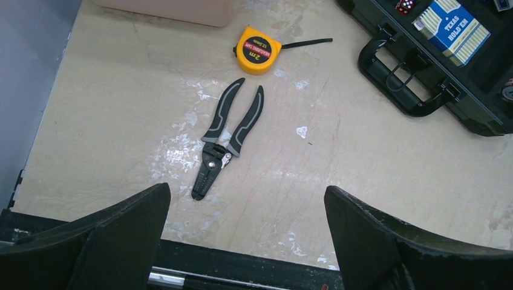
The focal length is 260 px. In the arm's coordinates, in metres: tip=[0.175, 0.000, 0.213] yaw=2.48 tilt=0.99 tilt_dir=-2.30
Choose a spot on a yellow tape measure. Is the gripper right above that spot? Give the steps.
Yellow tape measure: at (257, 49)
Where the gripper would land: (235, 186)
Error right in the picture ≈ 0.025 m
Error up in the picture ≈ 0.186 m
Picture right, in the arm's axes = (cos(yaw), sin(yaw)) = (cos(2.48), sin(2.48)) = (-0.789, 0.614)
Picture up, in the arm's axes = (-sin(yaw), cos(yaw)) = (-0.614, -0.789)
Move = error right · picture right + error up · picture up = 0.025 · (-0.789, 0.614) + 0.186 · (-0.614, -0.789) = (-0.134, -0.131) m
Target = tip + move = (0.175, 0.000) + (-0.134, -0.131) = (0.041, -0.131) m
Length of the move = √((-0.134)² + (-0.131)²) = 0.187 m
Lined up (within 0.02 m)? 0.187 ≥ 0.02, so no
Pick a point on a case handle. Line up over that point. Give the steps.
Case handle: at (417, 108)
Where the gripper would land: (235, 186)
Error right in the picture ≈ 0.261 m
Error up in the picture ≈ 0.114 m
Picture right, in the arm's axes = (cos(yaw), sin(yaw)) = (cos(2.48), sin(2.48)) = (-0.789, 0.614)
Picture up, in the arm's axes = (-sin(yaw), cos(yaw)) = (-0.614, -0.789)
Move = error right · picture right + error up · picture up = 0.261 · (-0.789, 0.614) + 0.114 · (-0.614, -0.789) = (-0.276, 0.070) m
Target = tip + move = (0.175, 0.000) + (-0.276, 0.070) = (-0.101, 0.070) m
Length of the move = √((-0.276)² + 0.070²) = 0.285 m
Lined up before moving (within 0.02 m)? 0.285 ≥ 0.02, so no
